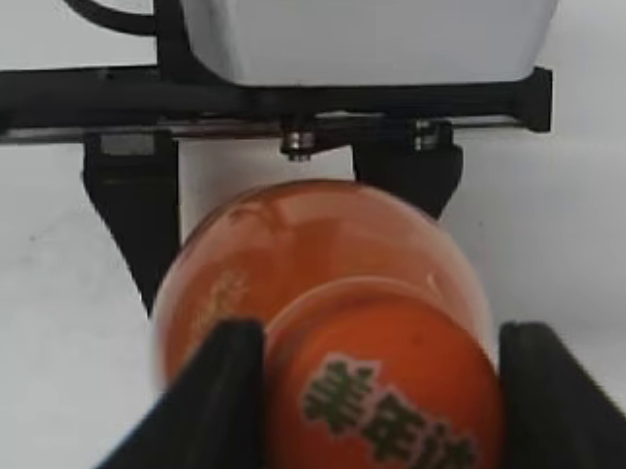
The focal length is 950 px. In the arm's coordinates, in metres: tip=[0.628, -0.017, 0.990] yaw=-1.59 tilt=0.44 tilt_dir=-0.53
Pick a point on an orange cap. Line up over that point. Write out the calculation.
Orange cap: at (384, 440)
Going straight down, the gripper lands at: (384, 403)
Error right in the image ~ -0.003 m
Error up in the image ~ -0.001 m
Image right, in the arm's axes = (cos(yaw), sin(yaw)) = (cos(-1.59), sin(-1.59)) = (-0.019, -1.000)
Image up, in the arm's axes = (-sin(yaw), cos(yaw)) = (1.000, -0.019)
Move = error right * image right + error up * image up = -0.003 * (-0.019, -1.000) + (-0.001) * (1.000, -0.019) = (-0.001, 0.003) m
Goal = tip + move = (0.628, -0.017) + (-0.001, 0.003) = (0.627, -0.014) m
Length of the move = sqrt((-0.001)**2 + 0.003**2) = 0.003 m
Lined up to begin with (within 0.02 m)? 0.003 < 0.02, so yes
